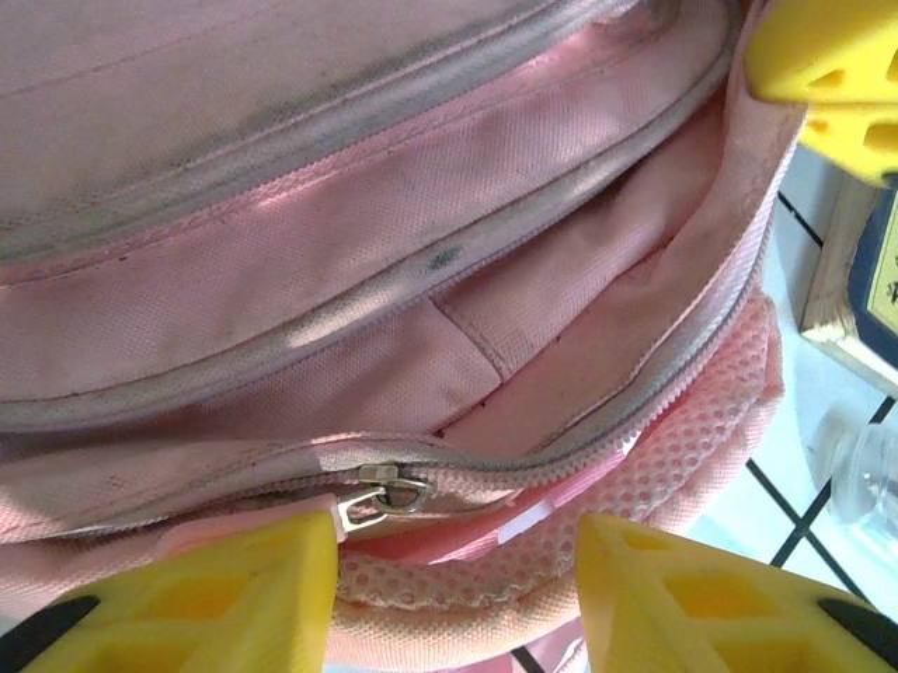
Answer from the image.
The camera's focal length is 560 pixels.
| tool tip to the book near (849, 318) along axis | 0.11 m |
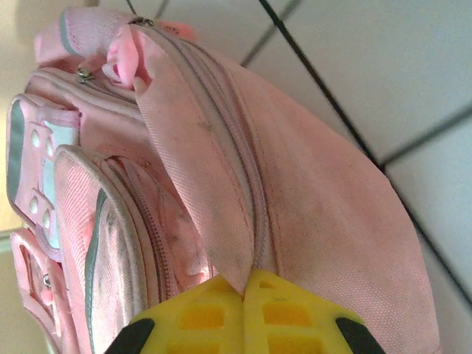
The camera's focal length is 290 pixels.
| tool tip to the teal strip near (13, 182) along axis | 0.19 m |
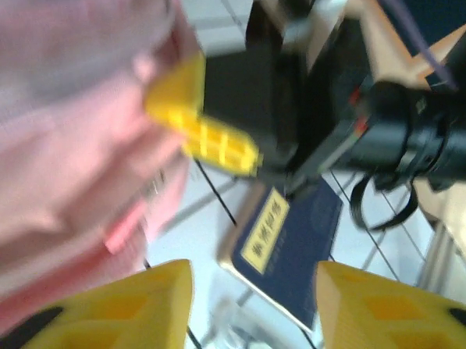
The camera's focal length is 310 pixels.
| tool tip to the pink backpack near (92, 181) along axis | 0.05 m |
